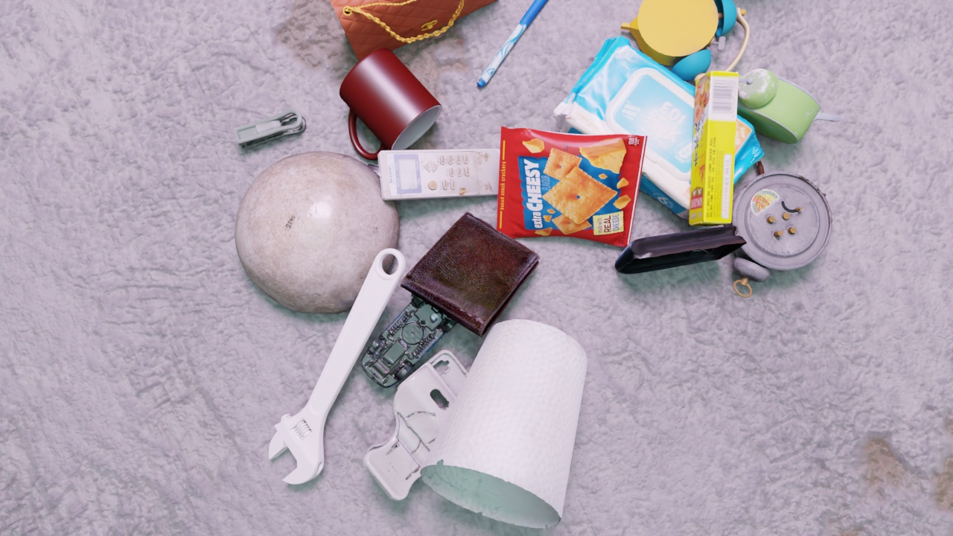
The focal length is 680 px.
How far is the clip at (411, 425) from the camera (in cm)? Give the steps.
Edges: (449, 350), (381, 487)
Actual size across the line of sight ≈ 15.9 cm
Size in the image = √((449 − 381)² + (487 − 350)²) = 153 px
Distance from the camera = focal length × actual size / size in the image = 680 × 15.9 / 153 = 70.7 cm
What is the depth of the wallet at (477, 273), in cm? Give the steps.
Edges: (502, 233), (440, 312)
Actual size across the line of sight ≈ 10.4 cm
Size in the image = √((502 − 440)² + (312 − 233)²) = 100 px
Distance from the camera = focal length × actual size / size in the image = 680 × 10.4 / 100 = 70.7 cm
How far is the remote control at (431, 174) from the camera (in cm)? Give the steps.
Edges: (378, 175), (498, 173)
Actual size across the line of sight ≈ 12.7 cm
Size in the image = √((498 − 378)² + (175 − 173)²) = 120 px
Distance from the camera = focal length × actual size / size in the image = 680 × 12.7 / 120 = 72.0 cm
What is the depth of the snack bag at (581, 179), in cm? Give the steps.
Edges: (497, 189), (639, 188)
Actual size across the line of sight ≈ 14.7 cm
Size in the image = √((639 − 497)² + (189 − 188)²) = 142 px
Distance from the camera = focal length × actual size / size in the image = 680 × 14.7 / 142 = 70.4 cm
